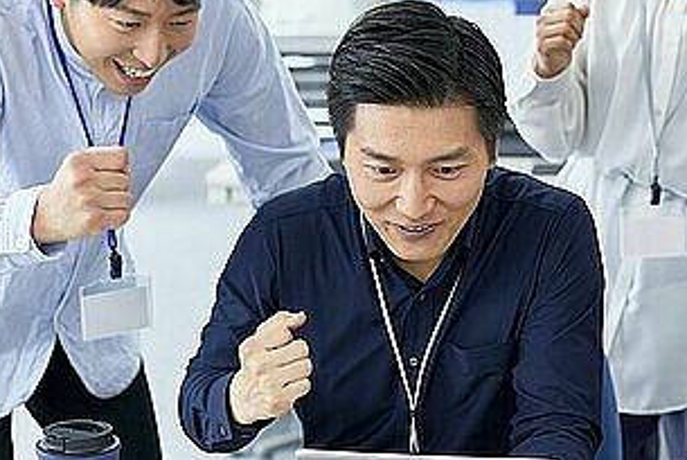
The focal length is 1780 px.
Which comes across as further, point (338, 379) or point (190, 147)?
point (190, 147)

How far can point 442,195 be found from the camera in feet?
6.43

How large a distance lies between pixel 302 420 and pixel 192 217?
491cm

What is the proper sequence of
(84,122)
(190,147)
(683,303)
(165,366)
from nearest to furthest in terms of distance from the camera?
(84,122) < (683,303) < (165,366) < (190,147)

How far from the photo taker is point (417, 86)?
6.36ft

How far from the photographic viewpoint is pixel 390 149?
6.39 ft

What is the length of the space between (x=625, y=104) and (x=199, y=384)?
1001 mm

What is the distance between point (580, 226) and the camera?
2122mm

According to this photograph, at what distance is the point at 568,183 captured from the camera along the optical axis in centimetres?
302

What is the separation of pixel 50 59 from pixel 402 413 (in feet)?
2.13

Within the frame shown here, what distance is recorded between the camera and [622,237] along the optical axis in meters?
2.75

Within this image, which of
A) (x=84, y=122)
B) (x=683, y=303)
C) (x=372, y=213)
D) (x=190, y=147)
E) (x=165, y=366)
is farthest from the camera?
(x=190, y=147)

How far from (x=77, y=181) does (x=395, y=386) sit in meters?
0.44

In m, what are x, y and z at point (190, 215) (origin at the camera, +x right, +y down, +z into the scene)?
(-0.60, -0.06, 7.06)

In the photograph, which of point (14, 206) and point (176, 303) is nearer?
point (14, 206)

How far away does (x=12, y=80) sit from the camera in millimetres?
2276

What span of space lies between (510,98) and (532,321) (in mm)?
751

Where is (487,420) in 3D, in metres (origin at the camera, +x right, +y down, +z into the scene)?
(0.17, 0.23, 2.12)

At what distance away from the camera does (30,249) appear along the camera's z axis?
209 cm

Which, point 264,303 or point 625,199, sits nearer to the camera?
point 264,303

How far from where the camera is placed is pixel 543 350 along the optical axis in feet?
6.75

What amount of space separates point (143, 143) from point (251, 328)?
1.49 ft

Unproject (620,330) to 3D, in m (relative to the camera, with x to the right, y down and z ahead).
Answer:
(0.45, 0.16, 2.86)
